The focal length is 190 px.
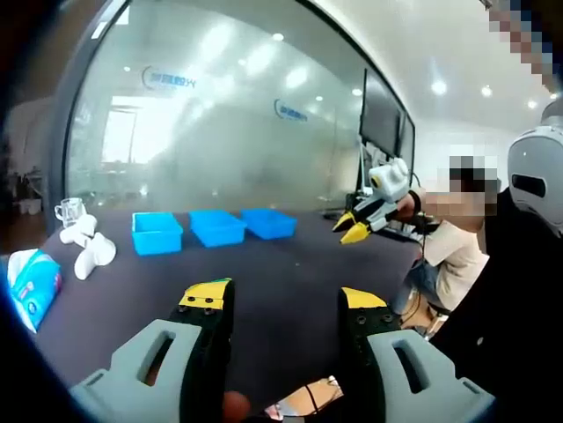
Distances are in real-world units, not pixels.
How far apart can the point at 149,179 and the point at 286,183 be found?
691mm

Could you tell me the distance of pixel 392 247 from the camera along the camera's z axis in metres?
0.573

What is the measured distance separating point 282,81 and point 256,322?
40.43 inches

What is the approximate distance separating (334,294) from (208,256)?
270 mm

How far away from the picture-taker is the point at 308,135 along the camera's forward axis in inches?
41.40

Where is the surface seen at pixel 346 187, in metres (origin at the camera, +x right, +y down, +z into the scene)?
(0.476, -0.129, 1.444)

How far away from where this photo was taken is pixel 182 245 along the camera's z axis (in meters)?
0.394

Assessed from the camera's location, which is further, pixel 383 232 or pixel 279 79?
pixel 279 79

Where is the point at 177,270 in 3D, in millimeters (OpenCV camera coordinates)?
(-203, 125, 287)

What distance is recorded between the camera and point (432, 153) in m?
2.720

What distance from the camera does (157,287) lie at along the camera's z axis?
224 mm

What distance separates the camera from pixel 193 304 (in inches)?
2.90

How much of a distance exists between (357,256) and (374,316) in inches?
17.74

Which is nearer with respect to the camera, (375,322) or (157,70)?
(375,322)

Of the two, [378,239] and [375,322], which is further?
[378,239]

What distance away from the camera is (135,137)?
47.9 cm

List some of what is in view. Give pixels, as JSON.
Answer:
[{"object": "clear glass mug", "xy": [70, 211]}, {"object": "blue tissue pack", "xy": [33, 284]}]

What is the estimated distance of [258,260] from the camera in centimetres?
39.7
